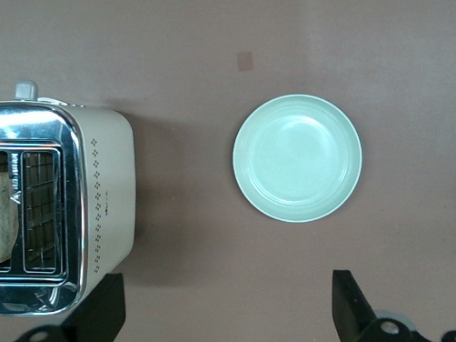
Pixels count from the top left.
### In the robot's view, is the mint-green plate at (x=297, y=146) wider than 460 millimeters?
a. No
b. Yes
a

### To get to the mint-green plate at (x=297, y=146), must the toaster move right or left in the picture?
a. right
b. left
a

